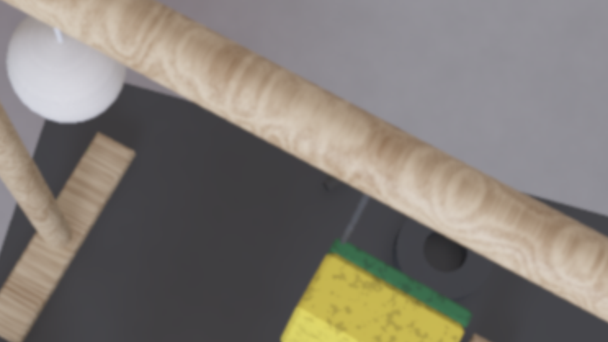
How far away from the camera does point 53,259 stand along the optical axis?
71.2 centimetres

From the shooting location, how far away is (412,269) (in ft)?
2.378

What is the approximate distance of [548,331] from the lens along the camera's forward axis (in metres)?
0.739

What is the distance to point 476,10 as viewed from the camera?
1654 mm

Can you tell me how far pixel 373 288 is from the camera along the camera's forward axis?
0.373m

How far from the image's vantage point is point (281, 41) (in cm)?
161.1

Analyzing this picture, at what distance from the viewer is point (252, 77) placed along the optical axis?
0.920ft

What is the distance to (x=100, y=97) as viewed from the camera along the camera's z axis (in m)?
0.343

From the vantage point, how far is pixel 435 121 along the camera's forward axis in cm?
159.2
